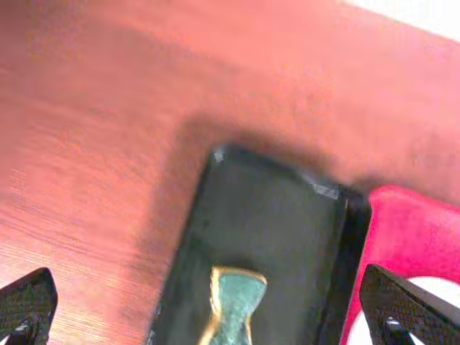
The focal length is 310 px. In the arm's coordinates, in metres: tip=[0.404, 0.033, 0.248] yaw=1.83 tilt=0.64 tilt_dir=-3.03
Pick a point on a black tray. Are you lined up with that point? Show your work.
Black tray: at (277, 224)
Going straight down, the gripper lands at: (185, 243)
Offset right in the picture ≈ 0.105 m
Offset up in the picture ≈ 0.022 m
Picture right, in the arm's axes = (cos(yaw), sin(yaw)) = (cos(1.83), sin(1.83)) = (-0.256, 0.967)
Picture up, in the arm's axes = (-sin(yaw), cos(yaw)) = (-0.967, -0.256)
Move = offset right · picture right + offset up · picture up = 0.105 · (-0.256, 0.967) + 0.022 · (-0.967, -0.256) = (-0.048, 0.096) m
New position = tip + move = (0.404, 0.033) + (-0.048, 0.096) = (0.356, 0.129) m
Distance to move = √((-0.048)² + 0.096²) = 0.107 m
Lined up (within 0.02 m)? 0.107 ≥ 0.02, so no
